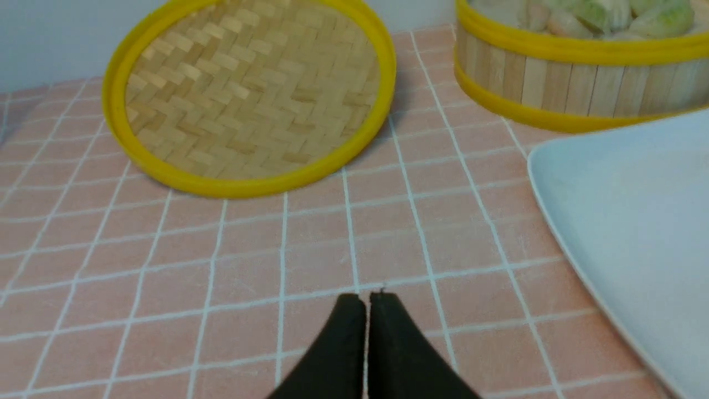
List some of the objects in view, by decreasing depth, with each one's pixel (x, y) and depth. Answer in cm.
1. yellow woven basket lid: [221, 98]; 46.8 cm
2. green vegetable: [674, 18]; 45.9 cm
3. yellow bamboo basket: [553, 83]; 38.9 cm
4. white cutting board: [628, 207]; 33.1 cm

